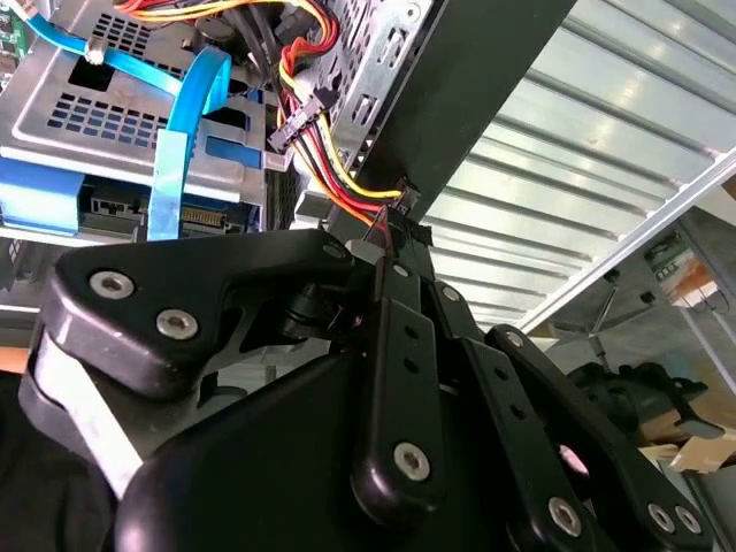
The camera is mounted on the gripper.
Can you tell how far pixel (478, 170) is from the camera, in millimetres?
407 mm

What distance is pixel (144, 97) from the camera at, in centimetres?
21.7 cm

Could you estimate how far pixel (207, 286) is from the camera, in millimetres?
82 mm

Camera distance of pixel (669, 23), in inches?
12.5 in

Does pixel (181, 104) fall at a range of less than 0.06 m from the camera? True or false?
false

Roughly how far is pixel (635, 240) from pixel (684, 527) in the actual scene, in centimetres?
51.6 cm

